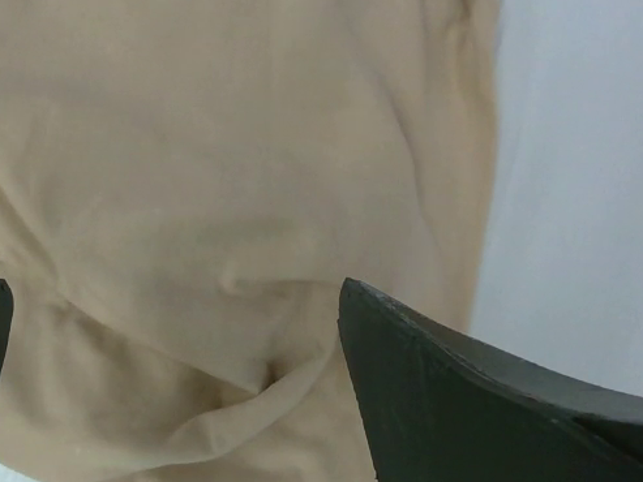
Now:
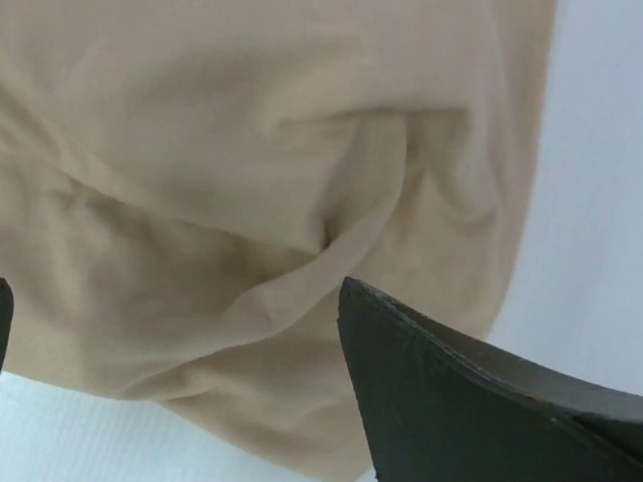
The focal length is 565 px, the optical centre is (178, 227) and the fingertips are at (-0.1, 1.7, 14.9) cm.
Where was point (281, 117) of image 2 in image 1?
[240, 277]
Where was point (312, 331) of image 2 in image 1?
[244, 461]
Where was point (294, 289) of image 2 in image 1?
[233, 422]
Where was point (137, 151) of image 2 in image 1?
[121, 286]
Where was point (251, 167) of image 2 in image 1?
[210, 312]
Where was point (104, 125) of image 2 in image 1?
[97, 261]
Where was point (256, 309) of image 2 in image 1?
[200, 434]
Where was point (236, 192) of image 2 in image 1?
[197, 331]
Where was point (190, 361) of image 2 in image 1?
[141, 471]
